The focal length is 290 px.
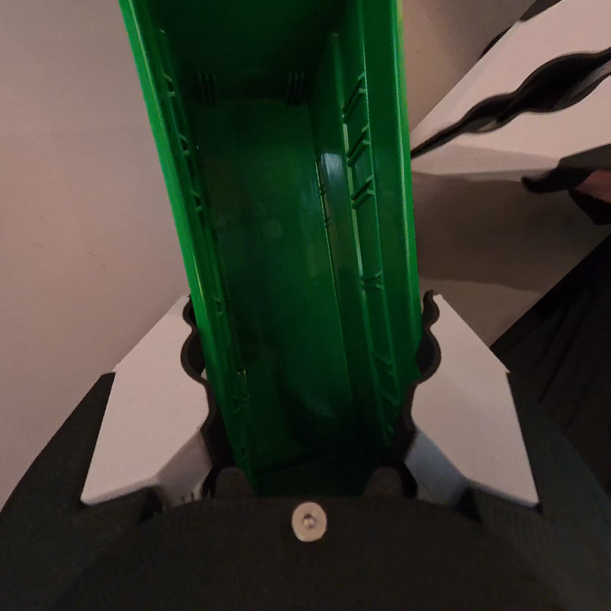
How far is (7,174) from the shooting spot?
0.688ft

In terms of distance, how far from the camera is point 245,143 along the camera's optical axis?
18.8 cm

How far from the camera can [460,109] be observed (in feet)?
0.418

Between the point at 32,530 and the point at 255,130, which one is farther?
the point at 255,130

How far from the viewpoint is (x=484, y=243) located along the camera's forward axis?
0.273m

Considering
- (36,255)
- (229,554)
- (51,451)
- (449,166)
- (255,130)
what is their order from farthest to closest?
(36,255)
(255,130)
(449,166)
(51,451)
(229,554)

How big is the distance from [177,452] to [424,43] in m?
0.344

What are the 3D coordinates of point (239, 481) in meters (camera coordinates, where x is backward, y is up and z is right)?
(-0.056, -0.036, -0.013)

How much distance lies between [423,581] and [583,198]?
0.991ft

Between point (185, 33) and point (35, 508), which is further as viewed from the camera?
point (185, 33)

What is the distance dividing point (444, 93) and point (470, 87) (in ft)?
0.561

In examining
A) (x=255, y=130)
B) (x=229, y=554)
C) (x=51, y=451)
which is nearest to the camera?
(x=229, y=554)

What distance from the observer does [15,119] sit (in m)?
0.210

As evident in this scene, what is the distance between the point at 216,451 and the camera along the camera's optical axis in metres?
0.074

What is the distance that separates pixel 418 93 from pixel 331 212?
6.38 inches

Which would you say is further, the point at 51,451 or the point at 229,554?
the point at 51,451

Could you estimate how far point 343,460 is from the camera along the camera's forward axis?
0.201m

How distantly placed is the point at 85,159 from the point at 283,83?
151 mm

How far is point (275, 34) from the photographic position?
15.8 centimetres

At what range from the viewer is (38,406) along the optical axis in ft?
0.709

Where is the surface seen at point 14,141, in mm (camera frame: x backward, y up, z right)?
(-210, 110, -198)

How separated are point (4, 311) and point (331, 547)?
276 mm

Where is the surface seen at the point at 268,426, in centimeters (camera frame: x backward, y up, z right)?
(-19.9, -8.6, -2.5)
